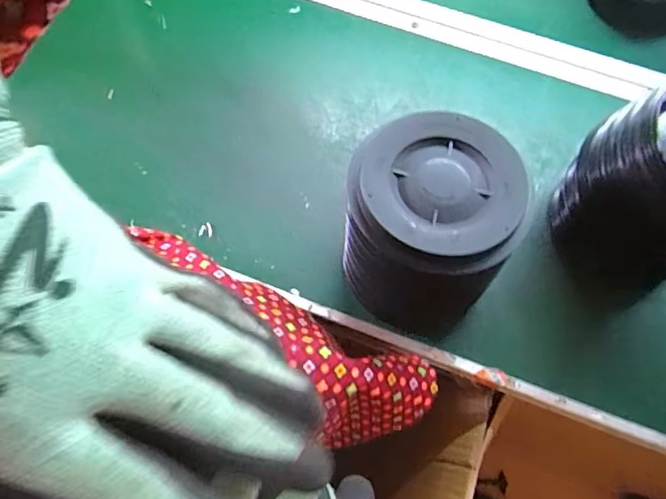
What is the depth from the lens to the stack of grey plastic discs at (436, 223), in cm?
40.0
